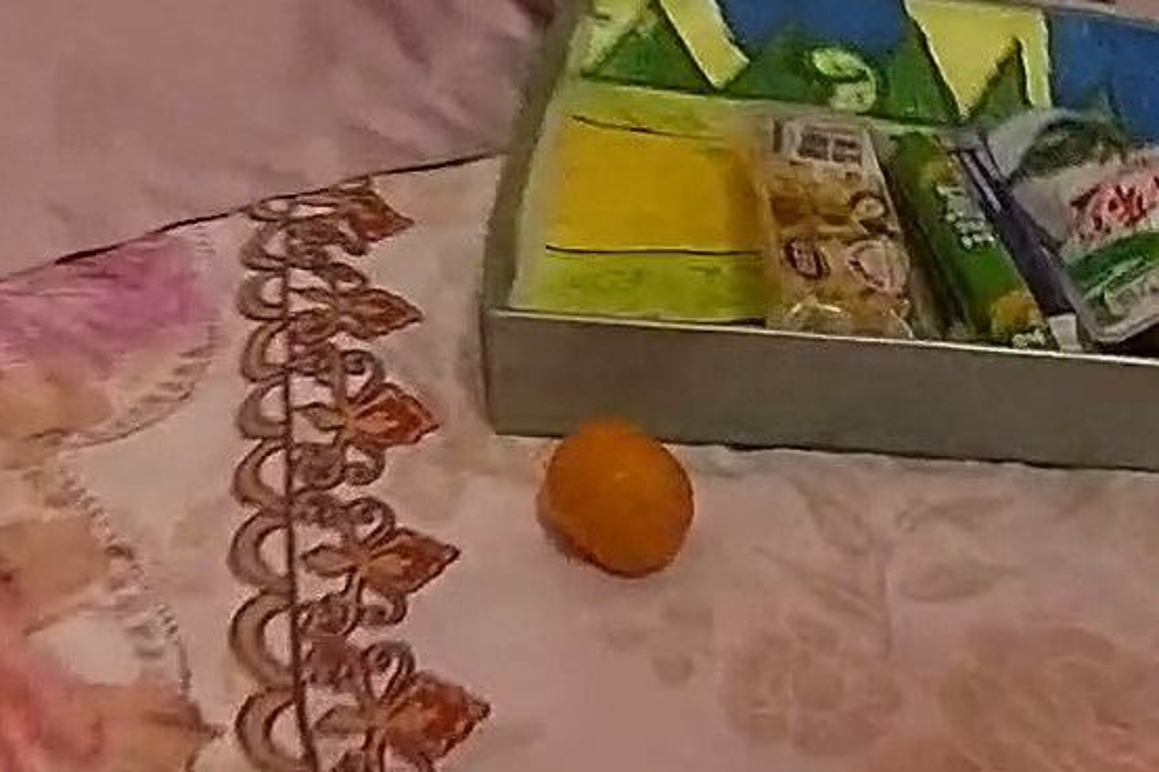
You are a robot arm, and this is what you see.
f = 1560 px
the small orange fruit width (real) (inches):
1.3
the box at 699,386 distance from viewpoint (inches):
14.5
